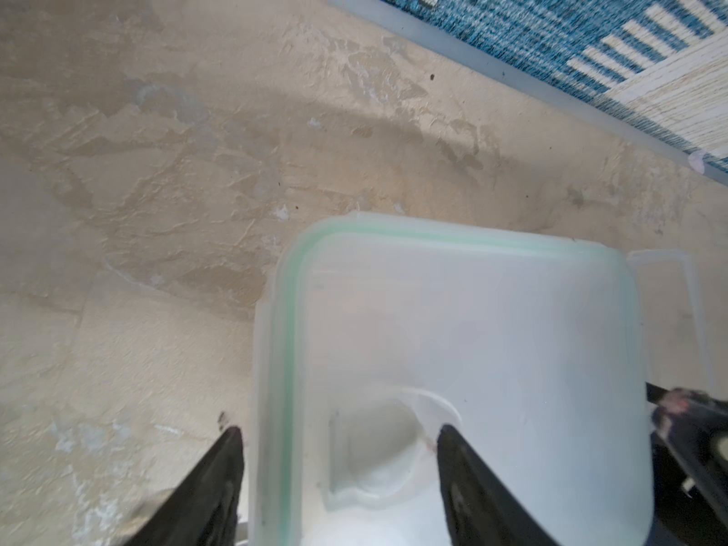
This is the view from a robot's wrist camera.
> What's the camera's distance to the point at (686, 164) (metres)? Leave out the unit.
0.423
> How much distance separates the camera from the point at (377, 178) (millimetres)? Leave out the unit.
200
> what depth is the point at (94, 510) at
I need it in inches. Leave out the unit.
4.9
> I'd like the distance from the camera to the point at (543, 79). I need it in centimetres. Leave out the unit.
30.7
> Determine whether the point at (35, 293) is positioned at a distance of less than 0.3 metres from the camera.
yes
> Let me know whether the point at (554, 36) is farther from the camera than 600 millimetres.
no
